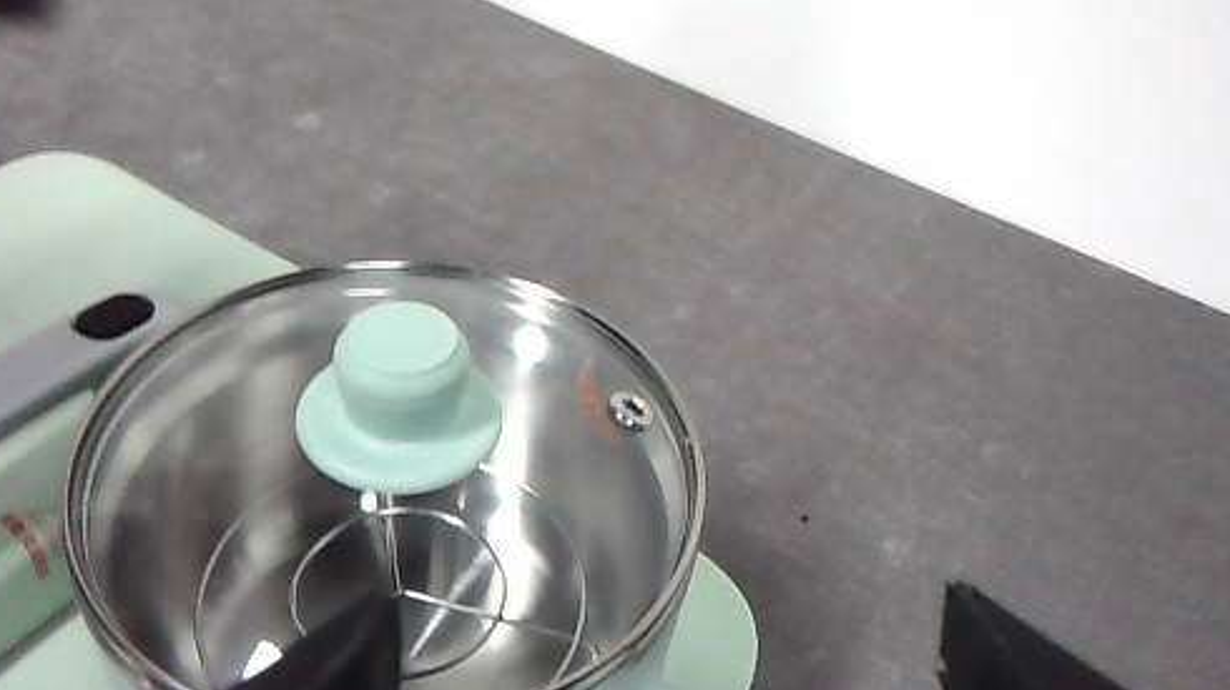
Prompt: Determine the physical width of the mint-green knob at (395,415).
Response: 1.7 inches

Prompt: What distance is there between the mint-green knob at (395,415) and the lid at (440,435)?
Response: 0.5 inches

